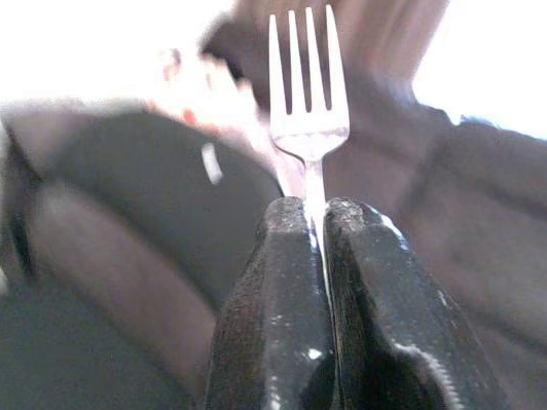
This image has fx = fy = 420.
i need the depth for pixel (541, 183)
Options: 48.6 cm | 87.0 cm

87.0 cm

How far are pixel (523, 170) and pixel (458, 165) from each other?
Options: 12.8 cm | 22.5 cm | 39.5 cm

12.8 cm

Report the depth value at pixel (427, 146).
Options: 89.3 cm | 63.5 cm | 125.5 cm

89.3 cm

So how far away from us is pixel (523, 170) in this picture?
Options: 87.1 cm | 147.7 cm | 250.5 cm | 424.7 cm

87.1 cm

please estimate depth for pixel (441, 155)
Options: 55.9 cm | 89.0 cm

89.0 cm

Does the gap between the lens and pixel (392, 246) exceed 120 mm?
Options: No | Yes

No

